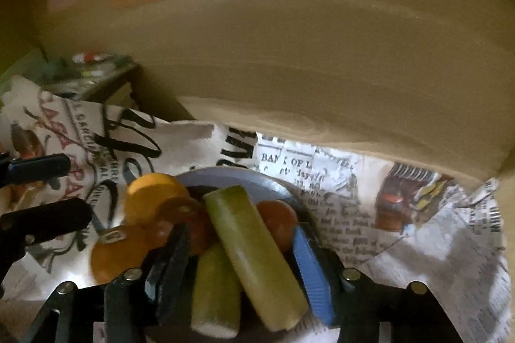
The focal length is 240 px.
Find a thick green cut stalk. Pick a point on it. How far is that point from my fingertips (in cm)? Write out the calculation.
Where the fingertips would meet: pixel (242, 236), depth ≈ 12.9 cm
Thick green cut stalk: pixel (269, 283), depth ≈ 14.3 cm
Ahead = object depth - fingertip depth = 14.3 - 12.9 = 1.4 cm
Right of the fingertips ≈ 1.8 cm
Down from the fingertips ≈ 3.7 cm
Straight-line distance = √(ahead² + right² + down²) = √(1.4² + 1.8² + 3.7²) = 4.3 cm
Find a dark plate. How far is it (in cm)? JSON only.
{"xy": [175, 335], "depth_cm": 14.9}
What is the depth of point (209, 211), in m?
0.169
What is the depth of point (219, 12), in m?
0.199
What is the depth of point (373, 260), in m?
0.195
